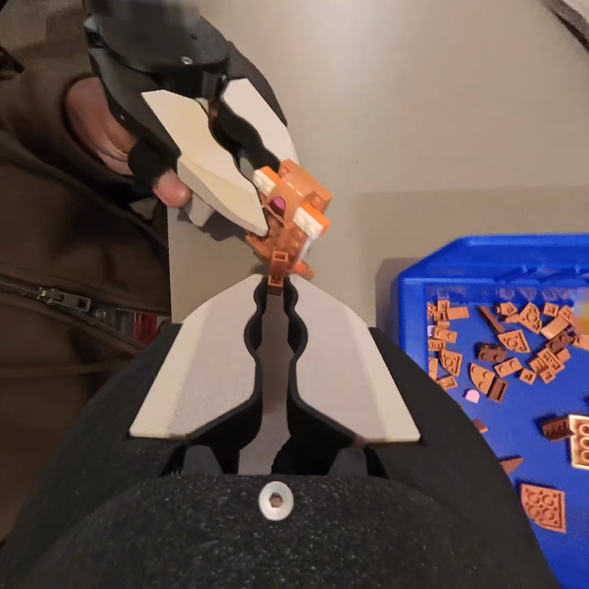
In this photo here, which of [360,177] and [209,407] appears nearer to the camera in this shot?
[209,407]

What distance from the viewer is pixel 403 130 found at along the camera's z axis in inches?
10.20

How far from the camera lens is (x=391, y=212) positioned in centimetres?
24.8

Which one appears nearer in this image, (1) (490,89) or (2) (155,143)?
(2) (155,143)

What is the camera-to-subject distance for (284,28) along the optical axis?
0.945 ft

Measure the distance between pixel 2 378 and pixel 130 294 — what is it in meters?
0.11

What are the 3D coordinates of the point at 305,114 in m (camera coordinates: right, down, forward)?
(0.009, -0.165, 0.271)

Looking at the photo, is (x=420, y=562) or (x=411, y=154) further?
(x=411, y=154)

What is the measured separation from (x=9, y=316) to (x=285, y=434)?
0.20m

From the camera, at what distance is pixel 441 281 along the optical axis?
0.606ft

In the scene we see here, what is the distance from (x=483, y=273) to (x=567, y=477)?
0.16 metres

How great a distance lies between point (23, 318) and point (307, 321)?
7.51 inches

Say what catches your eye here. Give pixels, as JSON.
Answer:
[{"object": "small brown brick", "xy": [276, 277]}]

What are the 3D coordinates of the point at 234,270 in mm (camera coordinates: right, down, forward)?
(-53, -21, 254)

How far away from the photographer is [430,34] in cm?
27.1

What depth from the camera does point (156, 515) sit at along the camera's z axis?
4.6 cm

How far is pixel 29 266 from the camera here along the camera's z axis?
185 millimetres

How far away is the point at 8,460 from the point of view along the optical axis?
0.495ft
